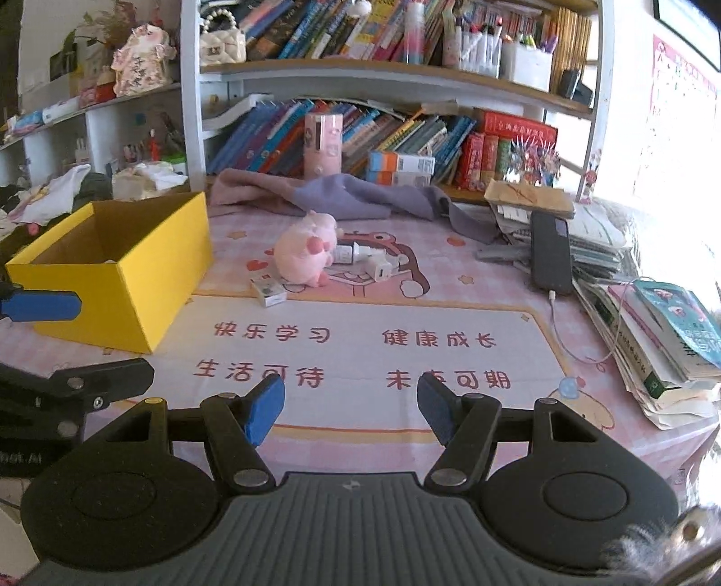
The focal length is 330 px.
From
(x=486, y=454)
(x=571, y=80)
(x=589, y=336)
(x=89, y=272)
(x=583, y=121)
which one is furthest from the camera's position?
(x=583, y=121)

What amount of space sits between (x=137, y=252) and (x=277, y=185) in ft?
1.282

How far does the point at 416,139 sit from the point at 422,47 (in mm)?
225

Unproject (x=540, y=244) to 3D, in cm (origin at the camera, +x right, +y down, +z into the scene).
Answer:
(32.0, -9.3, 49.1)

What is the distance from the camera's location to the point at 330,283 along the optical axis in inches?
18.28

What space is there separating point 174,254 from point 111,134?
82.7cm

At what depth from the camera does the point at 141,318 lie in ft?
1.006

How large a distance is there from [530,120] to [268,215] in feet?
2.234

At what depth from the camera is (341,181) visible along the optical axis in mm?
644

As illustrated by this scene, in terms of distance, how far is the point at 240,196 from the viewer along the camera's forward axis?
64.3 centimetres

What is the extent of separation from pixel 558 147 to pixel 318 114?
2.058 feet

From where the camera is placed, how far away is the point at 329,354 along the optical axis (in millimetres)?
352

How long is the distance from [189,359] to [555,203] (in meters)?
0.655

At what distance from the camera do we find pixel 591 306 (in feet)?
1.374

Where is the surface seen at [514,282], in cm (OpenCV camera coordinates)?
(26.7, -2.9, 49.3)

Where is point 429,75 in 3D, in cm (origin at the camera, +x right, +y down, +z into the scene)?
(17.0, -47.2, 57.7)

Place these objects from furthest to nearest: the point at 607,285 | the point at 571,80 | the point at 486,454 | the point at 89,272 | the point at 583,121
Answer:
1. the point at 583,121
2. the point at 571,80
3. the point at 607,285
4. the point at 89,272
5. the point at 486,454

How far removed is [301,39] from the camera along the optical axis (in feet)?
1.936

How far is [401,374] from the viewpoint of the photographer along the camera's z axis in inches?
13.16

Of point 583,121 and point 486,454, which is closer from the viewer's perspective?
point 486,454

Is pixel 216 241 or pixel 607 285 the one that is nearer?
pixel 607 285

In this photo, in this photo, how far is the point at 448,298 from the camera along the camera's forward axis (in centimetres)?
44.9

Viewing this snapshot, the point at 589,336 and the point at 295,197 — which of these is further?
the point at 295,197
